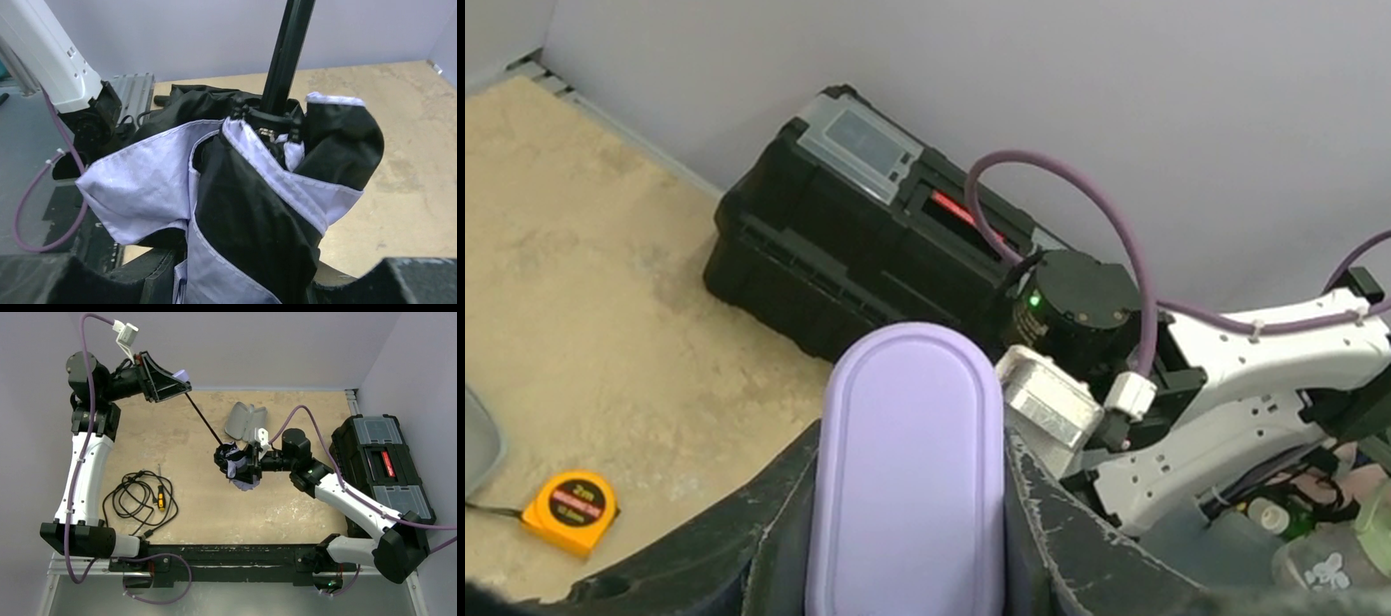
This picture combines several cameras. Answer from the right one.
* **the orange tape measure at pixel column 570, row 511 observed depth:** 22.3 inches
* **width of the orange tape measure at pixel column 570, row 511:** 2.3 inches
